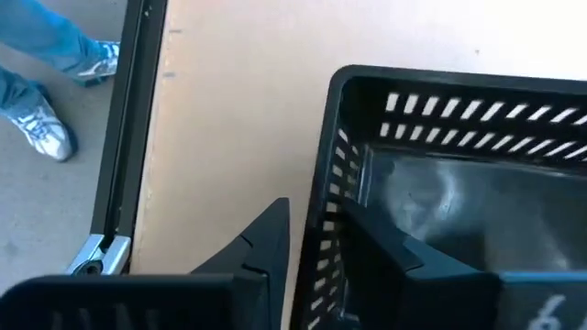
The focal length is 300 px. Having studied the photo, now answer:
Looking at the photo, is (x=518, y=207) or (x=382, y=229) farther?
(x=518, y=207)

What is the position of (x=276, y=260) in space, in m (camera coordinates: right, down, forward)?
(-0.003, 0.021, 0.066)

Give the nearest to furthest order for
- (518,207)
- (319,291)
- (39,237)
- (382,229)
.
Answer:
(382,229), (319,291), (518,207), (39,237)

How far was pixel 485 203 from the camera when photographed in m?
0.146

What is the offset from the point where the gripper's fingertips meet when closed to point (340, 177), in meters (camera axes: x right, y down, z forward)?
(0.009, -0.014, 0.008)

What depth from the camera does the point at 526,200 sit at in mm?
145

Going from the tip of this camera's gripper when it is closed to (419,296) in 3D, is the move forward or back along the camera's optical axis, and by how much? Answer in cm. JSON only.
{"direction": "back", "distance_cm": 5.4}

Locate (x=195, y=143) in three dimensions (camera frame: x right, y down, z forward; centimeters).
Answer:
(-4.8, -1.1, 14.8)

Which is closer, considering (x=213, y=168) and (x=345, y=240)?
(x=345, y=240)

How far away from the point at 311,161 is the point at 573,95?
9.9cm

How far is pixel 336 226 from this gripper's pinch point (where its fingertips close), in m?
0.007

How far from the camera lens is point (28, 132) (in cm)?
81.0

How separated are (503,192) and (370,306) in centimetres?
11.1

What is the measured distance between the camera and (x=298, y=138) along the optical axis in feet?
0.491

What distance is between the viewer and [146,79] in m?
0.151

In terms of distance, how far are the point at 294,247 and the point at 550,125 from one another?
11.7 centimetres

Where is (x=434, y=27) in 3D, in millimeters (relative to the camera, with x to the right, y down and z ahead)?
(77, -75, 160)

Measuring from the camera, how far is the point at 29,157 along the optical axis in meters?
0.888

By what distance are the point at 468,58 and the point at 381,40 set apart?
4.8cm

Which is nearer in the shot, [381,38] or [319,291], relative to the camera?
[319,291]

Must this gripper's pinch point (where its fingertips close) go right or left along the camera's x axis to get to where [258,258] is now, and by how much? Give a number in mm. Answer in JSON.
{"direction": "left", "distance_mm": 18}

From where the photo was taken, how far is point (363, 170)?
149 millimetres

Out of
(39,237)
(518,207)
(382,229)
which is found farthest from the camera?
(39,237)

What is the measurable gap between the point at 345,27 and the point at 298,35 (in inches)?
1.01

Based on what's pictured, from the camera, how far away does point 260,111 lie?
0.151m

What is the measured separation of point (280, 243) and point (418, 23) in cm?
14.8

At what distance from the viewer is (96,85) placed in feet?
2.909
